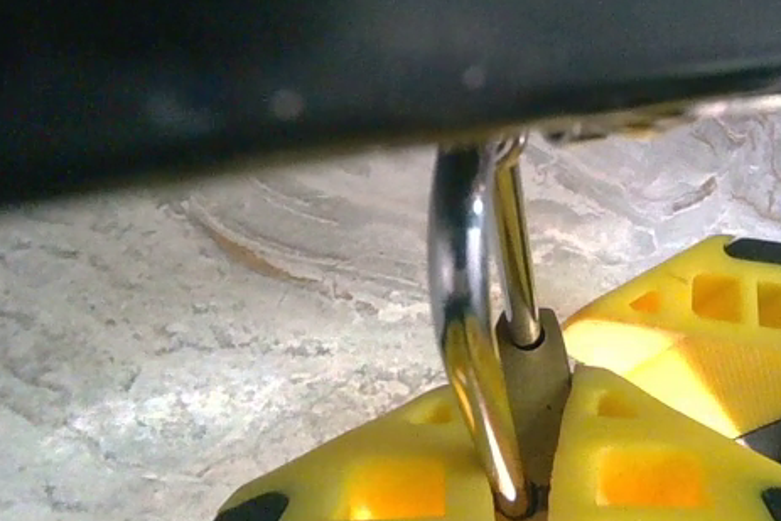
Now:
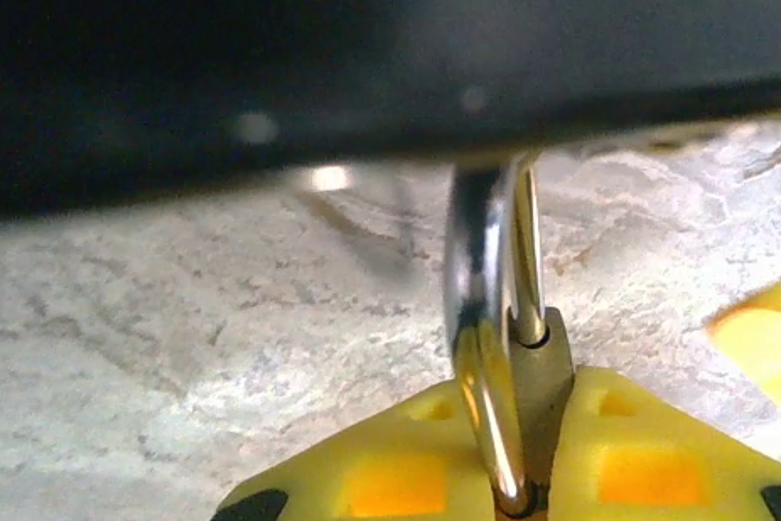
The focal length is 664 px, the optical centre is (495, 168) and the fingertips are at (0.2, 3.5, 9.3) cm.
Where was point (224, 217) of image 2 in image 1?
[139, 266]
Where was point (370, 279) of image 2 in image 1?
[291, 321]
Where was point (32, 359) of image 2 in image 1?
out of view
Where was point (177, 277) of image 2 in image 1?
[89, 326]
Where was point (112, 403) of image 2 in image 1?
[18, 455]
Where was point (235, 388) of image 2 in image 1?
[150, 434]
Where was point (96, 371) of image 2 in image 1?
[2, 424]
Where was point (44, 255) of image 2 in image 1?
out of view
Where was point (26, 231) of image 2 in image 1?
out of view
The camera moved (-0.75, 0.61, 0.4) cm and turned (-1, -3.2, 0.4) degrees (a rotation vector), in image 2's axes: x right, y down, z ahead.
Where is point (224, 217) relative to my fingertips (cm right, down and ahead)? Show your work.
Same point in image 1: (139, 266)
Lens distortion: small
Without the rotation = (139, 266) rotated by (1, 3.2, -0.4) degrees = (187, 254)
Parallax in x = 187 - 224 = -37 px
Pixels from centre = 187 - 495 = -308 px
Depth = (focal length · move right - pixels from centre · move ahead) / parallax = (664 · (-0.75) - (-308) · 0.4) / (-37) = (-498 - (-123.2)) / (-37) = -374.8 / (-37) = 10.1 cm
Right of the camera = (x - centre x) · depth / focal length = (224 - 495) · 10.1 / 664 = -4.1 cm
Down from the camera = (y - centre y) · depth / focal length = (217 - 168) · 10.1 / 664 = 0.7 cm
Offset = (right, down, depth) - fingertips = (-4.1, 0.7, 10.1) - (0.2, 3.5, 9.3) = (-4.3, -2.8, 0.8) cm
Between the fingers? no
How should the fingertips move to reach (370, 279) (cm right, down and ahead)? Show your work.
Same point in image 1: (291, 321)
Lens distortion: small
Without the rotation = (291, 321) rotated by (1, 3.2, -0.4) degrees = (333, 308)
Parallax in x = 333 - 370 = -37 px
Pixels from centre = 333 - 495 = -162 px
Depth = (focal length · move right - pixels from centre · move ahead) / parallax = (664 · (-0.75) - (-162) · 0.4) / (-37) = (-498 - (-64.8)) / (-37) = -433.2 / (-37) = 11.7 cm
Right of the camera = (x - centre x) · depth / focal length = (370 - 495) · 11.7 / 664 = -2.2 cm
Down from the camera = (y - centre y) · depth / focal length = (279 - 168) · 11.7 / 664 = 2.0 cm
Offset = (right, down, depth) - fingertips = (-2.2, 2.0, 11.7) - (0.2, 3.5, 9.3) = (-2.4, -1.5, 2.4) cm
Between the fingers? no
